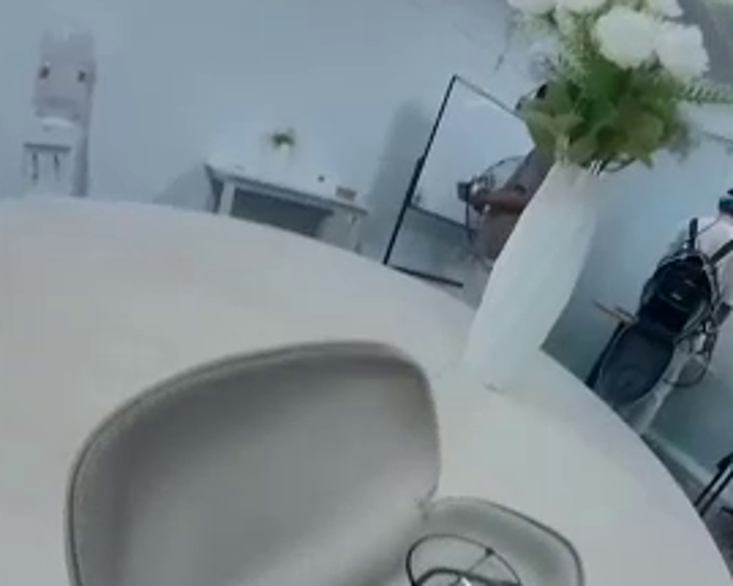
How far away does the point at (500, 137) sit from the point where this was shot?
Answer: 2.95 metres
I'd like the distance from the camera to the point at (284, 162).
Answer: 2.62 metres
Give me the depth of the point at (549, 129).
Answer: 0.33 metres
Guess how far the point at (9, 511) is from the lens.
Answer: 0.11 metres
How far does the camera sit from the point at (666, 344)?
Answer: 1.82 metres
Checking: how far is the point at (339, 124) from my camera right now?
Answer: 2.69 metres
The point at (500, 137) is how far from the point at (317, 110)?
Answer: 1.27 metres
How far does the camera sit from the point at (317, 110)?
Answer: 2.60 metres
